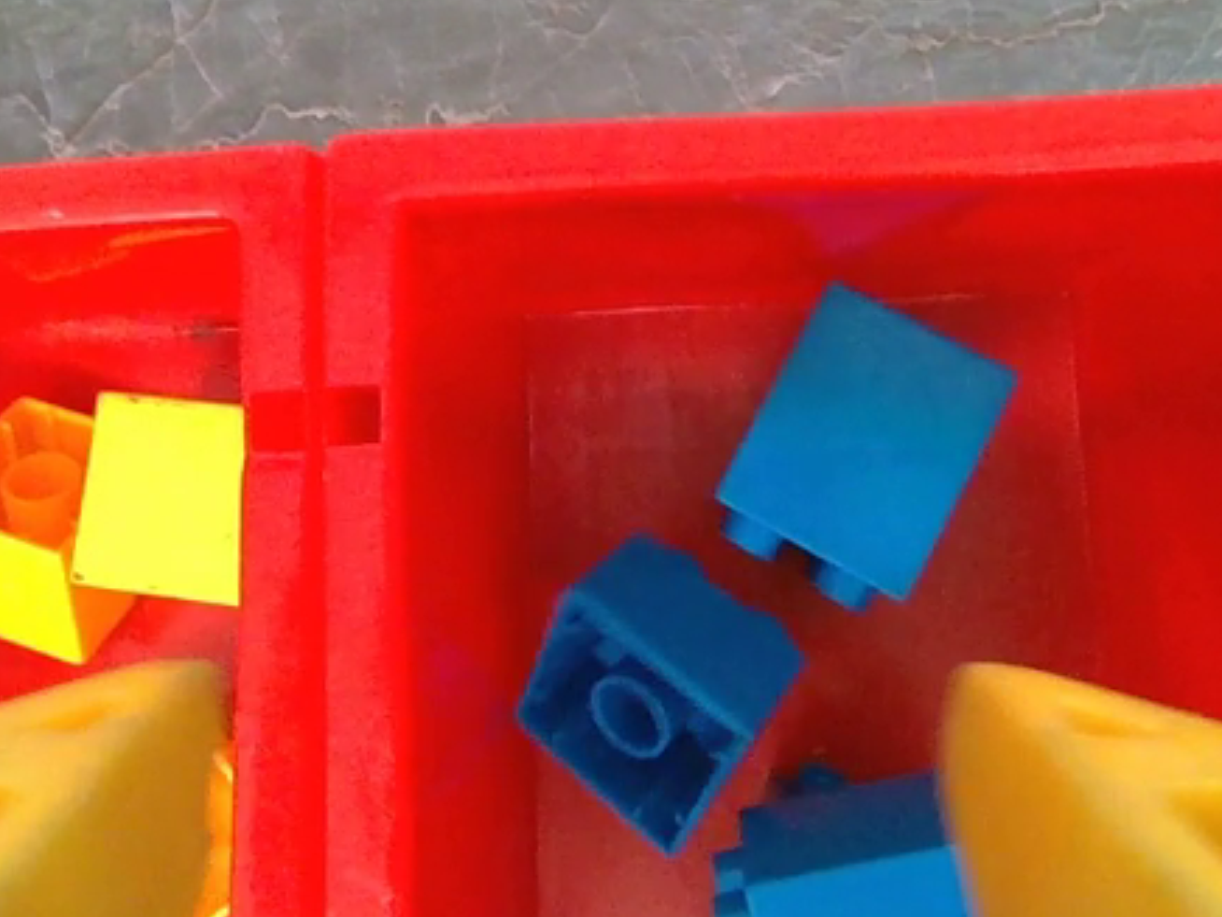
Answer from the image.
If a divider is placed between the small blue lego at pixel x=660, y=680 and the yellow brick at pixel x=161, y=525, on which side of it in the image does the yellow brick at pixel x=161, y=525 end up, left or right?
Left.
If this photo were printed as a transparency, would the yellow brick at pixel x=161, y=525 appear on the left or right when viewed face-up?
Left.
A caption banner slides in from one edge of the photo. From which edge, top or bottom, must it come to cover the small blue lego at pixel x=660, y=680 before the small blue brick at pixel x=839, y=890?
Top.
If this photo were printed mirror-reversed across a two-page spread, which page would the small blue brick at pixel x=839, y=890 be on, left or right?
Left.
